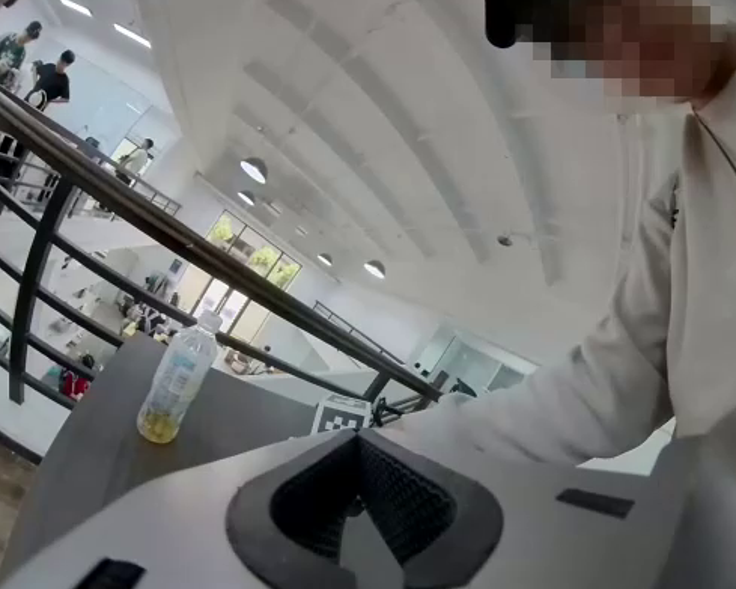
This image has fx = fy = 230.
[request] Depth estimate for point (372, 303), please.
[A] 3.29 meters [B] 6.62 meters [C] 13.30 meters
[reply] [B] 6.62 meters
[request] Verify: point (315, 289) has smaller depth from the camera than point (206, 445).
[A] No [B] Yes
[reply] [A] No
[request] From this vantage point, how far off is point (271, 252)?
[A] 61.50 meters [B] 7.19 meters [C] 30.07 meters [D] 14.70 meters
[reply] [B] 7.19 meters
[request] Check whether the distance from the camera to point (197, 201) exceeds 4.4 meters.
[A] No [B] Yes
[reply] [B] Yes
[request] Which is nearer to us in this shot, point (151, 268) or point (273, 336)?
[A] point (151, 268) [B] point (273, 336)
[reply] [A] point (151, 268)
